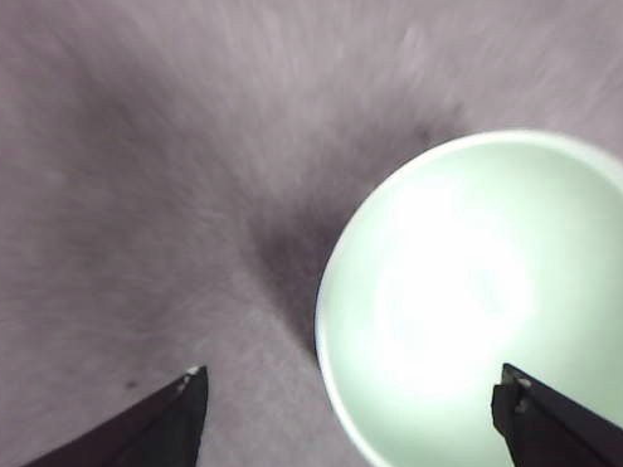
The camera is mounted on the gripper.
Q: Where's the top bowl at (x=502, y=315) relative to the claw, left or right?
A) left B) right
A: B
Q: Compute the distance along the gripper's forward axis from the finger tips to the top bowl at (x=502, y=315).
A) 0.15 meters B) 0.08 meters
A: A
